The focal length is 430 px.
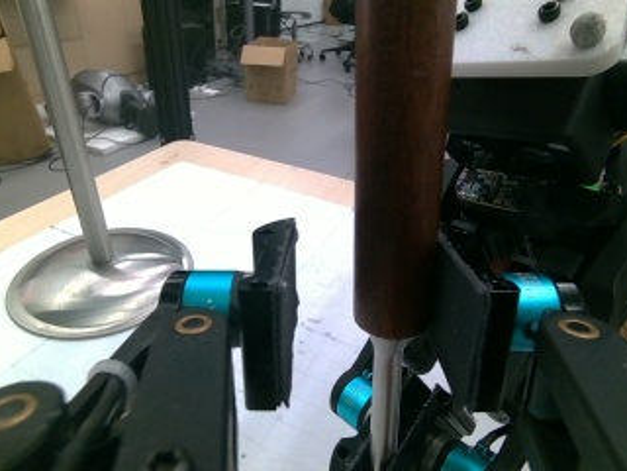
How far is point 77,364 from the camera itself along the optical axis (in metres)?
0.294

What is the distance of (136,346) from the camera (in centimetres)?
6.9

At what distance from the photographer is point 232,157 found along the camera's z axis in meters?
0.637

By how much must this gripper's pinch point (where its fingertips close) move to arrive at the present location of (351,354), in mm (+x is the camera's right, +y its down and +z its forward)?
(17, 82, 203)

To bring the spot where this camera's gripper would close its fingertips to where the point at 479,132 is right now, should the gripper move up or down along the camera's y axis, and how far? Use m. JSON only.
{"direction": "up", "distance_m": 0.032}

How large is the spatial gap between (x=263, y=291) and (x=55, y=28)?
279 mm

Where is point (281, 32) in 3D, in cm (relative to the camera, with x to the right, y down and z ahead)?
(-26.9, -169.4, 352.6)

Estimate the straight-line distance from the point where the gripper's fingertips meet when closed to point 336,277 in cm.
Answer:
28.0

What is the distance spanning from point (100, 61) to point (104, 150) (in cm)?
97.9

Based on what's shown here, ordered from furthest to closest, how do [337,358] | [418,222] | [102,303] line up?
[102,303] → [337,358] → [418,222]

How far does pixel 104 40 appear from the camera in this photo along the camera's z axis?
103.99 inches

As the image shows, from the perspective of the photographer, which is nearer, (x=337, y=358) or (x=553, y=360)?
(x=553, y=360)

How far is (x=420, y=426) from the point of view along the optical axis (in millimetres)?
117

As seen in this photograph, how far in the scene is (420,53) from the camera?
0.069 meters

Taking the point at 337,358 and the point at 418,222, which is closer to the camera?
the point at 418,222

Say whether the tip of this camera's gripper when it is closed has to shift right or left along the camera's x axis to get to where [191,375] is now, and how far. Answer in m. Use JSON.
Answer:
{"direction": "left", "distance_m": 0.028}

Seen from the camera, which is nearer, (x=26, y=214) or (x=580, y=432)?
(x=580, y=432)

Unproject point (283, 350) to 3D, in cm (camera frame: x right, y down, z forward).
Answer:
(-0.6, 2.1, 7.9)

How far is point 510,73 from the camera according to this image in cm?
9.4

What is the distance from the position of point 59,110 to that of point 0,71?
1.793m

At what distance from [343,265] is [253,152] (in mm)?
1852

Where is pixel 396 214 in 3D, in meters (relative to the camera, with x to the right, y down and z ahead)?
(0.015, -0.004, 0.078)

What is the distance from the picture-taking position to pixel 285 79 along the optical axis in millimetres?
2740

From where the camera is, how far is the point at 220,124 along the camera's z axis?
97.47 inches

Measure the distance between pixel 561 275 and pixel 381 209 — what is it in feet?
0.222

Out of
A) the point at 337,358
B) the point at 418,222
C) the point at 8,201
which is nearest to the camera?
the point at 418,222

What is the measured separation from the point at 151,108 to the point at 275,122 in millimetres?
712
